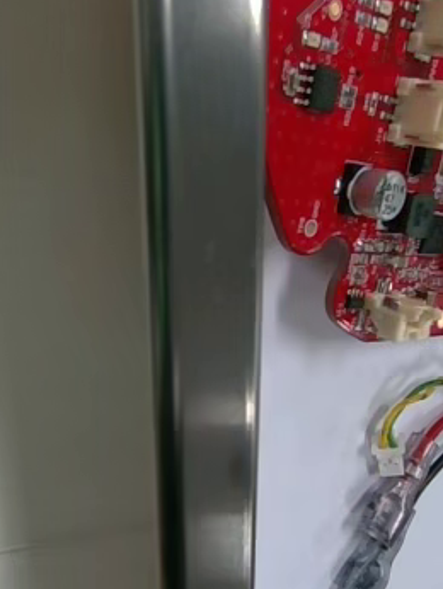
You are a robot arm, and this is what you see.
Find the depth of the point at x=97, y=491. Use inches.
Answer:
5.4 inches
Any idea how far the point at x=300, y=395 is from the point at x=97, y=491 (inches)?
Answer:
2.1 inches
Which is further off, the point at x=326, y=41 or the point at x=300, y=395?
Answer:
The point at x=300, y=395
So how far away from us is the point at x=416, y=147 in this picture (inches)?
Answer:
5.7 inches
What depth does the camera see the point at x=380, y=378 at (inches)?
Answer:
6.9 inches
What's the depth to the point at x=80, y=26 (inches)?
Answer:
4.4 inches
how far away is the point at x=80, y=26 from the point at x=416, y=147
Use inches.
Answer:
2.8 inches
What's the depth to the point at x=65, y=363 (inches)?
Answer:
4.9 inches
